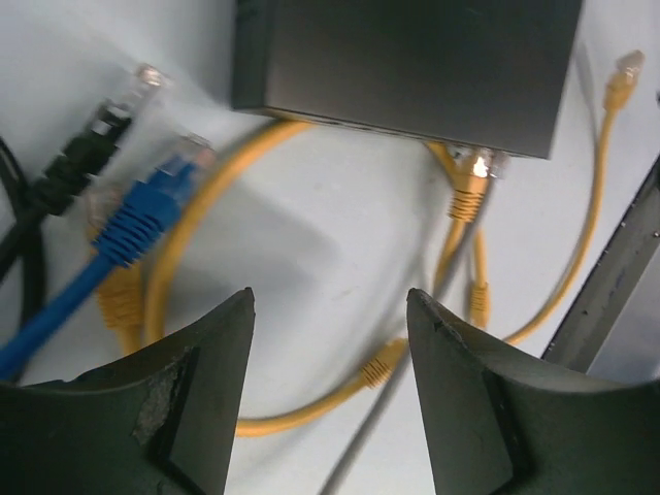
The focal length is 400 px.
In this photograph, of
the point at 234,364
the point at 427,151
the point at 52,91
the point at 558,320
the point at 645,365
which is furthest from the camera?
the point at 645,365

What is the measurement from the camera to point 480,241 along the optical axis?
0.23 metres

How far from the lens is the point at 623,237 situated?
1.248ft

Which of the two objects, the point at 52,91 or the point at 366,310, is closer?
the point at 52,91

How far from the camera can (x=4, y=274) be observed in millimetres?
104

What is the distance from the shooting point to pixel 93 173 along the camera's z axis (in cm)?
10.2

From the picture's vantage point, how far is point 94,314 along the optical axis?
0.405ft

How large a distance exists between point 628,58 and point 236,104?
26.7cm

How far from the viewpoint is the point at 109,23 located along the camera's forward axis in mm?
103

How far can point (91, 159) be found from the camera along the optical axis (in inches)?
3.89

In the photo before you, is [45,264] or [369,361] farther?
[369,361]

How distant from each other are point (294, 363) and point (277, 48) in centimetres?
12.6

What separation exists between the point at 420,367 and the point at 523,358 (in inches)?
1.84

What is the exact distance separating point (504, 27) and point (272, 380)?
172 millimetres

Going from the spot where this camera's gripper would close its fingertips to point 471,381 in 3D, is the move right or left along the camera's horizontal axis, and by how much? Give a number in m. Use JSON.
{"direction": "right", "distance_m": 0.030}

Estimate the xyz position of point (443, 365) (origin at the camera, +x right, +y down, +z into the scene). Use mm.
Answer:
(27, 28, 100)

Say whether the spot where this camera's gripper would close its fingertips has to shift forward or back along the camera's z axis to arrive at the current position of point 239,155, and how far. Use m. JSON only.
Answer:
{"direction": "back", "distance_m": 0.020}

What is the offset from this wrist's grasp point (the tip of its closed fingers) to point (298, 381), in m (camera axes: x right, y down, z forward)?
(-0.014, 0.042, 0.034)

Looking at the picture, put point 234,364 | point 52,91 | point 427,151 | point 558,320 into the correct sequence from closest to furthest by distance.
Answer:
point 52,91 < point 234,364 < point 427,151 < point 558,320

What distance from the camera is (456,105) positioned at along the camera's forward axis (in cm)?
15.4

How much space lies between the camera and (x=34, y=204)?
100 mm

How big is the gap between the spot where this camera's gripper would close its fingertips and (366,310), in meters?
0.05

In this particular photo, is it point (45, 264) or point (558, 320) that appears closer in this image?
point (45, 264)

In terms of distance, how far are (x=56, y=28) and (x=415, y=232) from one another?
0.507 ft

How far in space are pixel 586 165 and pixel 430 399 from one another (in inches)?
10.09

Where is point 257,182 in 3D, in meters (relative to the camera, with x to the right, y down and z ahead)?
(-0.027, -0.024, 0.141)

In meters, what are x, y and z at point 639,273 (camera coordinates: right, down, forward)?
(0.338, 0.025, 0.440)
